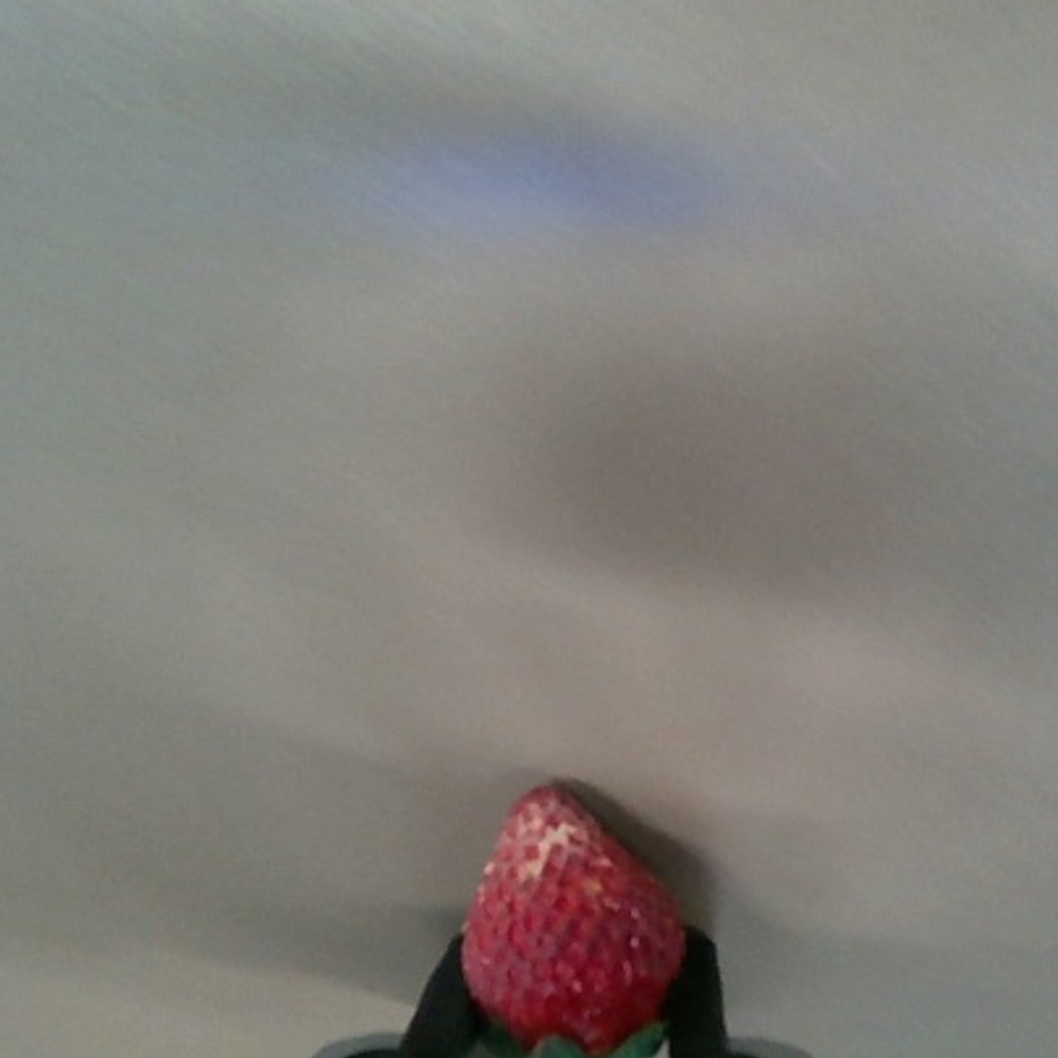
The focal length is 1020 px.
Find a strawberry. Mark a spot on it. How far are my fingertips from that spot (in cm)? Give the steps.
Where the fingertips would meet: at (586, 999), depth ≈ 16.4 cm
Strawberry: at (574, 941), depth ≈ 12.8 cm
Ahead = object depth - fingertip depth = 12.8 - 16.4 = -3.6 cm
Right of the fingertips ≈ 0.1 cm
Down from the fingertips ≈ -2.0 cm
Distance = √(ahead² + right² + down²) = √((-3.6)² + 0.1² + (-2.0)²) = 4.1 cm
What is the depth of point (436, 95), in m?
0.114
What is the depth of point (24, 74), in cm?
11.5
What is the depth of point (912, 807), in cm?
14.4
